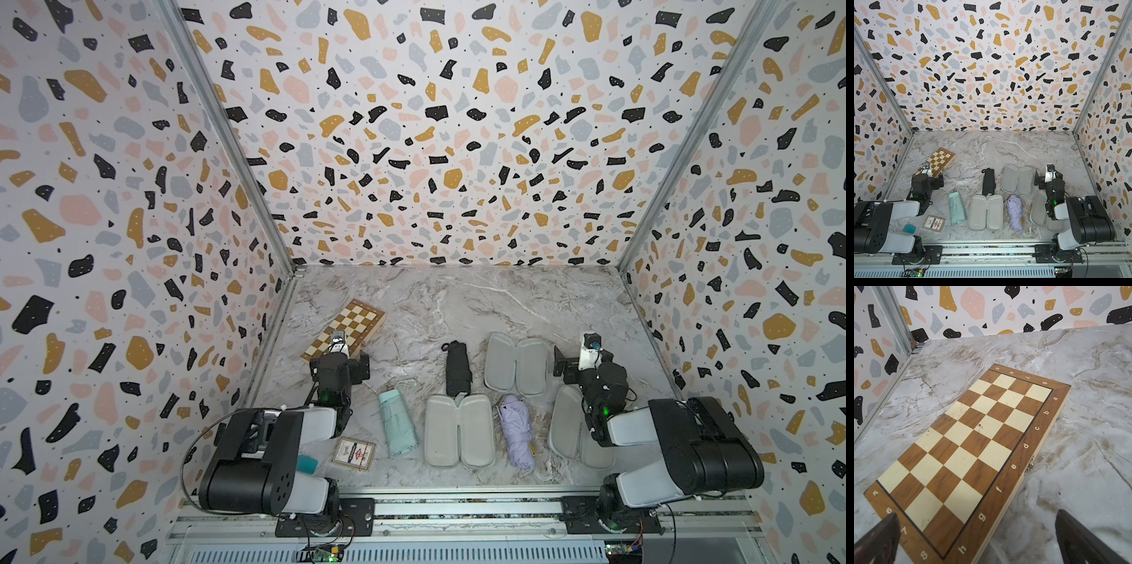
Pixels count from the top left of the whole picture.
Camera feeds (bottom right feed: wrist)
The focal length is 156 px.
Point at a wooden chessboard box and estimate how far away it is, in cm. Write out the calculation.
Location: (970, 442)
Endpoints: (901, 546), (1062, 383)
Span in pixels = √((1062 - 901)² + (546 - 383)²) = 229 px
Real span ≈ 23.9 cm
Distance from the camera = focal length · real span / span in pixels = 156 · 23.9 / 229 = 16.3 cm
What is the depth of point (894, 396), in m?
0.29
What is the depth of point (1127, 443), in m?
0.18
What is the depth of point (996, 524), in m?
0.14
